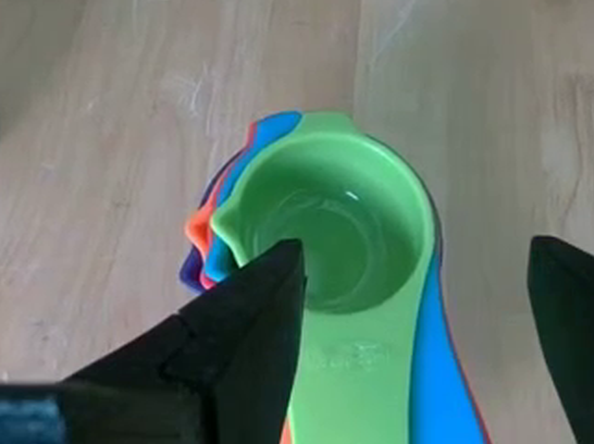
Report the distance the green cup lies ahead of the fingertips along the gripper's heading. No need to be exact. 10 cm
sideways move needed to align with the green cup? No need to be exact. left: 2 cm
